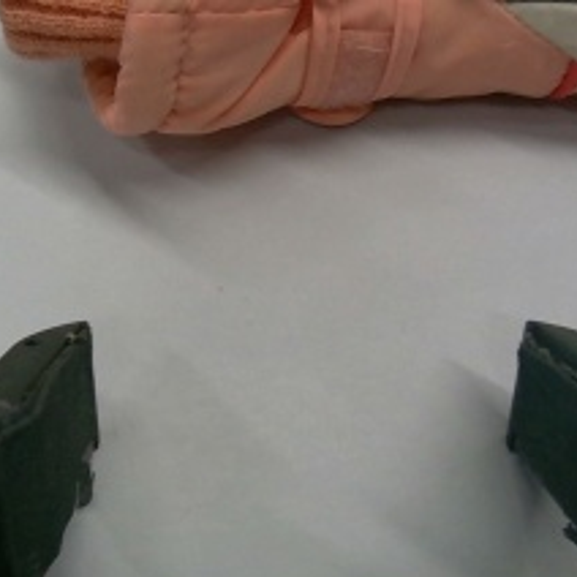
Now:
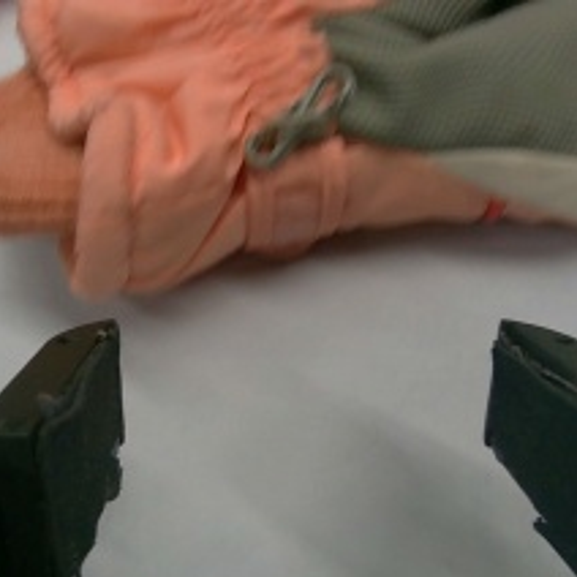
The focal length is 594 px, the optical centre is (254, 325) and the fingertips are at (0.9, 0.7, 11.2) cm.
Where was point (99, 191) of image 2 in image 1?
out of view
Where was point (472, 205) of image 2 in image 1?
[549, 68]
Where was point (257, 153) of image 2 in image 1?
out of view
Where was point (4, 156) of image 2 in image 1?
out of view
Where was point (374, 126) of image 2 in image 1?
out of view
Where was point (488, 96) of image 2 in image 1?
out of view
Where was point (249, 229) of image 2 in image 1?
[307, 71]
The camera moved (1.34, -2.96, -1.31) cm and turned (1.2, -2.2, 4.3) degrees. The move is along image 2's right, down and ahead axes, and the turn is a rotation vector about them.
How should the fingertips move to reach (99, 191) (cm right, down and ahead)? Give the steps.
In image 1: out of view, so can't triangulate
Estimated depth ~ 12.1 cm
Right of the camera = (x - centre x) * depth / focal length = (99 - 254) * 12.1 / 594 = -3.2 cm
Down from the camera = (y - centre y) * depth / focal length = (191 - 325) * 12.1 / 594 = -2.7 cm
From the fingertips = (right, down, depth) - fingertips = (-3.2, -2.7, 12.1) - (0.9, 0.7, 11.2) = (-4.1, -3.4, 0.9) cm
Is that point where the fingertips would close? no
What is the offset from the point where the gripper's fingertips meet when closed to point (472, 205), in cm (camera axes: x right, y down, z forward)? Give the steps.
In image 1: (549, 68)
Lens distortion: small
With the camera's turn undone = (549, 68) rotated by (-1.2, 2.2, -4.3) degrees = (555, 55)
Parallax in y = 55 - 205 = -150 px
Pixels from centre = 55 - 325 = -270 px
Depth = (focal length * move down - pixels from centre * move ahead) / parallax = (594 * (-2.96) - (-270) * (-1.31)) / (-150) = (-1758.24 - 353.7) / (-150) = -2111.94 / (-150) = 14.1 cm
Right of the camera = (x - centre x) * depth / focal length = (472 - 254) * 14.1 / 594 = 5.2 cm
Down from the camera = (y - centre y) * depth / focal length = (205 - 325) * 14.1 / 594 = -2.8 cm
From the fingertips = (right, down, depth) - fingertips = (5.2, -2.8, 14.1) - (0.9, 0.7, 11.2) = (4.3, -3.5, 2.9) cm
Is that point where the fingertips would close? no
